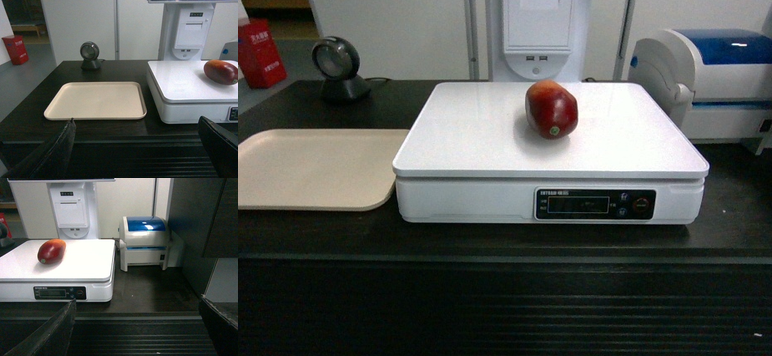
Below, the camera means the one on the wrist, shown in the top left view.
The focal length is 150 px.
Question: State the distance between the gripper fingertips and the mango near [221, 72]. Measure in cm. Tell me briefly.
Answer: Distance is 38.5 centimetres.

